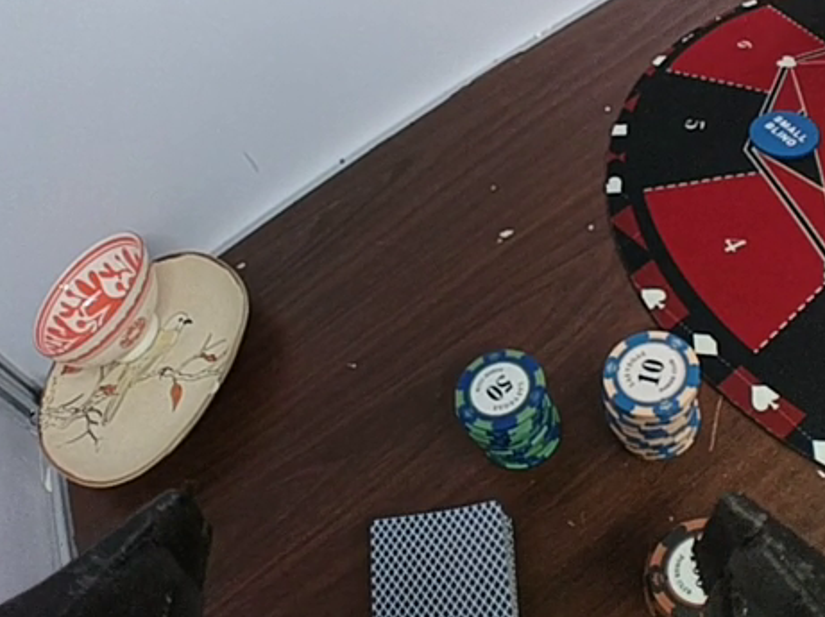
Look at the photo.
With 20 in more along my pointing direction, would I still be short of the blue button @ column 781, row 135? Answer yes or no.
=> no
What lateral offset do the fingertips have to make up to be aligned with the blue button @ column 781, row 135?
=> 8.6 in to the right.
